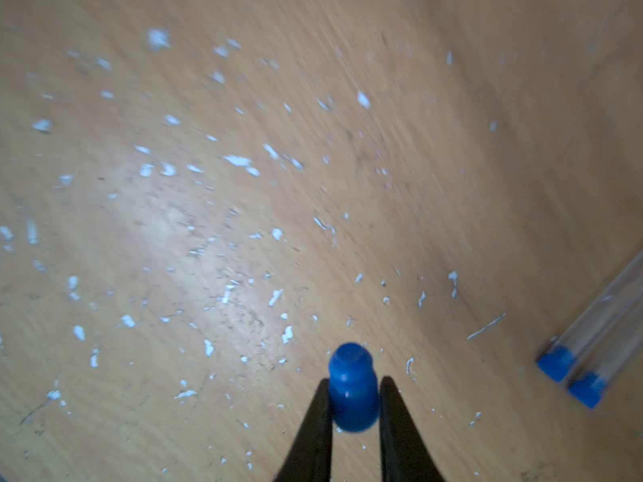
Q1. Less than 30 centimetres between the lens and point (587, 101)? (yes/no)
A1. Yes.

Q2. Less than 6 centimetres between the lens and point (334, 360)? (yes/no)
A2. No.

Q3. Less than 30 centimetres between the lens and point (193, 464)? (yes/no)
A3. Yes.

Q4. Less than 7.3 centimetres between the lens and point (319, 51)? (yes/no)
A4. No.

